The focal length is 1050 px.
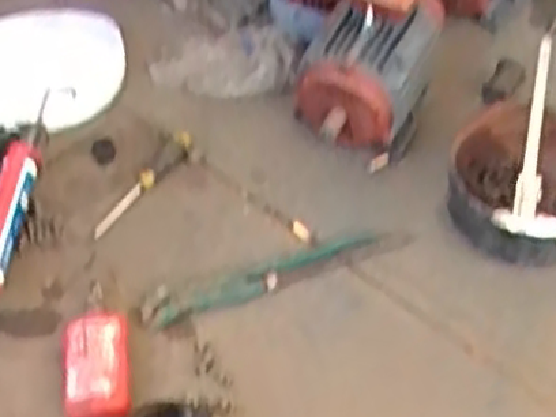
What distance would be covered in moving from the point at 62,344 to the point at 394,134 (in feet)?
1.97

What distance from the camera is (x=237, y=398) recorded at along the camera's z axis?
1423 mm

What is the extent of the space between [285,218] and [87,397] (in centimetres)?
40.0

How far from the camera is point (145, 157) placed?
1.64 m

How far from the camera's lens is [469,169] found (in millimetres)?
1649

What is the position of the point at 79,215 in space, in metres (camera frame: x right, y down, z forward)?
(-0.293, 0.011, 1.581)

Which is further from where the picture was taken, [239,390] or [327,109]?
[327,109]

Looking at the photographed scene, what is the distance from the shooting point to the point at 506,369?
142.4 centimetres

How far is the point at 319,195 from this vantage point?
1.66 metres

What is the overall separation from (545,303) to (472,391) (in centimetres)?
18.6

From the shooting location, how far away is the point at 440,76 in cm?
186.2

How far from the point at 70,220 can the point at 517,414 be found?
0.71m

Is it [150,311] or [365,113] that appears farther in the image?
[365,113]

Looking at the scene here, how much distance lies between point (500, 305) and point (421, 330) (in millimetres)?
124

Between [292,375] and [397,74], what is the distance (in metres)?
0.51

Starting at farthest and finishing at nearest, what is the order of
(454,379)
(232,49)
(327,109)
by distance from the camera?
1. (232,49)
2. (327,109)
3. (454,379)

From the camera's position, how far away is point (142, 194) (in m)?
1.61

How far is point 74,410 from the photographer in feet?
4.50

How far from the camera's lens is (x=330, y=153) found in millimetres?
1648

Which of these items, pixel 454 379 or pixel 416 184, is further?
pixel 416 184

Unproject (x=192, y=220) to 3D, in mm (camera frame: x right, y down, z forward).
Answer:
(-129, 18, 1606)

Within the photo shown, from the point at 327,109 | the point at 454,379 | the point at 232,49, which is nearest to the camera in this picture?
the point at 454,379

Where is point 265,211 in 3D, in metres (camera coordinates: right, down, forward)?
(-0.019, 0.005, 1.589)
